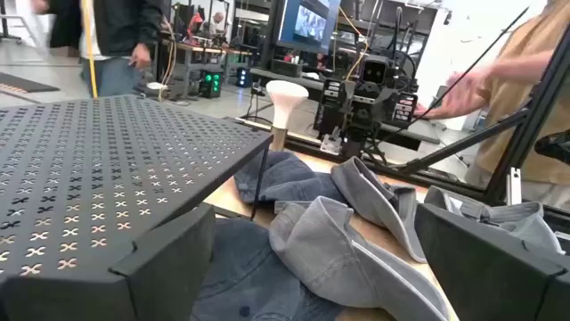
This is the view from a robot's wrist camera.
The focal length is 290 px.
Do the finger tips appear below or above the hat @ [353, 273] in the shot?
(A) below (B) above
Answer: (B)
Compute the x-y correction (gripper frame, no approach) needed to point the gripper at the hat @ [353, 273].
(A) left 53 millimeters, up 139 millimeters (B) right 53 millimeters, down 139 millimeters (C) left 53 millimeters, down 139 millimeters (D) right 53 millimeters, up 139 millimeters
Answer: (B)
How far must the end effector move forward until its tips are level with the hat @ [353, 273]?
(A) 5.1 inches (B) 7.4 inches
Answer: (A)
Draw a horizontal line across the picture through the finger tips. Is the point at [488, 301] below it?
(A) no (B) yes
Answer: (B)
